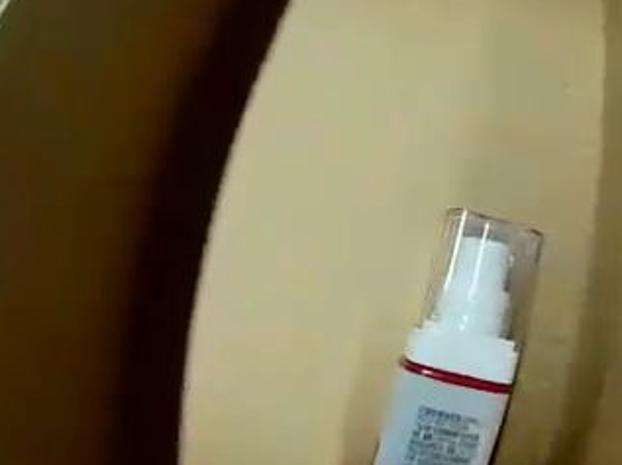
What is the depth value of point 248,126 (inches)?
I'd estimate 5.6 inches.

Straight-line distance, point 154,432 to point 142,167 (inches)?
Best guess: 3.5 inches.

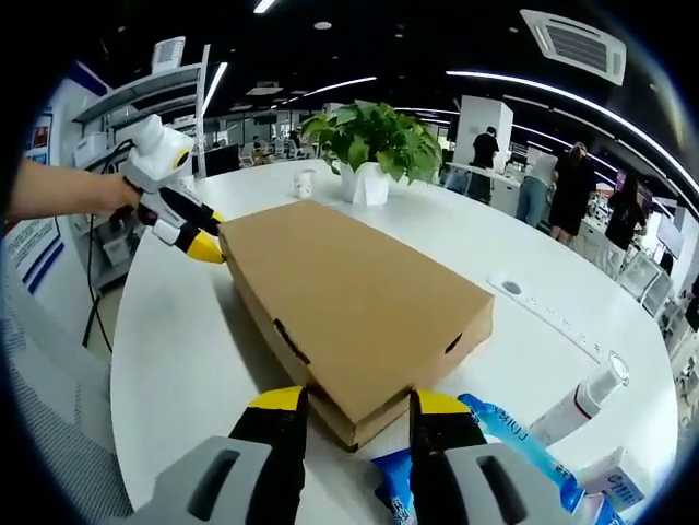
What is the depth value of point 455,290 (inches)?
I'd estimate 6.5 inches.

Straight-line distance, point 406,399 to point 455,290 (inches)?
Best guess: 3.6 inches.

